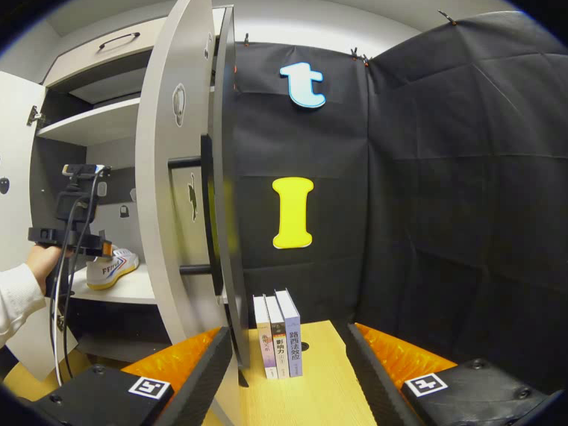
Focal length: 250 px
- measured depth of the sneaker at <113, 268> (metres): 0.464
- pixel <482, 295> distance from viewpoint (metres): 0.521
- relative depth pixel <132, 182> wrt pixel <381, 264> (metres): -0.348
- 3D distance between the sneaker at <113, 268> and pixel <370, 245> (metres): 0.995
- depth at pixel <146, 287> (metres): 0.449
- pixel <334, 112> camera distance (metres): 0.965
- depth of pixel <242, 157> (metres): 0.895
